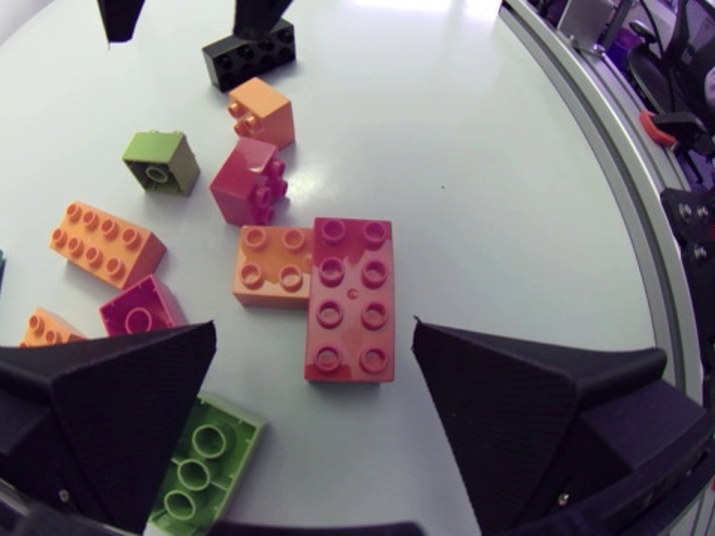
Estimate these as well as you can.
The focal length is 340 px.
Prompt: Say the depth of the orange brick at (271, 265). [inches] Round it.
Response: 5 in

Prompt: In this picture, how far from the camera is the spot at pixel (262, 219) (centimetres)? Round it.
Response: 15 cm

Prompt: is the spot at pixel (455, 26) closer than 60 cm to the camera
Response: yes

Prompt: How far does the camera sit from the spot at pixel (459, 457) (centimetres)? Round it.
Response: 8 cm

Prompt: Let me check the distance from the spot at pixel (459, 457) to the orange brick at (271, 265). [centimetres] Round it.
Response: 10 cm

